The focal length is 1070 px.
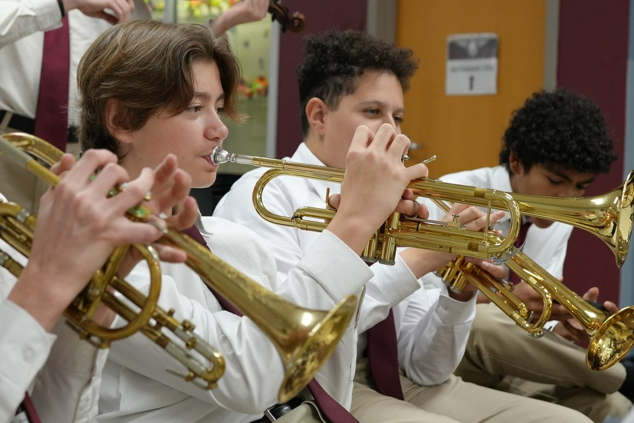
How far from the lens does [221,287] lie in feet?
3.93

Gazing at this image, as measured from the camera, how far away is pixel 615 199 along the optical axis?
6.51 ft

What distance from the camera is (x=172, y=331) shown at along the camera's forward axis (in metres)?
1.25

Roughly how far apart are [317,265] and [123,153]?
402mm

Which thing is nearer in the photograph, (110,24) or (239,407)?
(239,407)

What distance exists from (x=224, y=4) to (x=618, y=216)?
3.99 meters

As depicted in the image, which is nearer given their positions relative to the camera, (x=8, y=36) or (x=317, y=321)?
(x=317, y=321)

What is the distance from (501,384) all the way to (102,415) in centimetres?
139

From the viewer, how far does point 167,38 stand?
5.57 feet

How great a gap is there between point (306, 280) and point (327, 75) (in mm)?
1000

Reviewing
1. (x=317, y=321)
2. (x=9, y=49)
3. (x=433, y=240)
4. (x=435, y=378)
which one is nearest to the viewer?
(x=317, y=321)

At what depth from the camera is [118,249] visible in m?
1.16

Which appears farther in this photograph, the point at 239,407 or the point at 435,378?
the point at 435,378

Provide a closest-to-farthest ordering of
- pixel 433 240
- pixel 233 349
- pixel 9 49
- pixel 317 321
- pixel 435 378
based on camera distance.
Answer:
pixel 317 321 → pixel 233 349 → pixel 433 240 → pixel 435 378 → pixel 9 49

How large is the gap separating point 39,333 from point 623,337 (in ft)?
4.03

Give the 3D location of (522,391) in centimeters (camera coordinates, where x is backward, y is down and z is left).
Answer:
(-262, 44, -50)

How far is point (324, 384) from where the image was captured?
67.9 inches

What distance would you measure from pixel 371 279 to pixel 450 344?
12.3 inches

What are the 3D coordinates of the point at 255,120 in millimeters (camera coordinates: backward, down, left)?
(-5551, -475, 323)

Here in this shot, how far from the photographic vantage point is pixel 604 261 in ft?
13.1

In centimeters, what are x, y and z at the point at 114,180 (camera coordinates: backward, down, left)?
(-111, -3, 21)

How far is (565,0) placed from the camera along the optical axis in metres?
4.10

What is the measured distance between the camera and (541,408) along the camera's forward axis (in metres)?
2.33
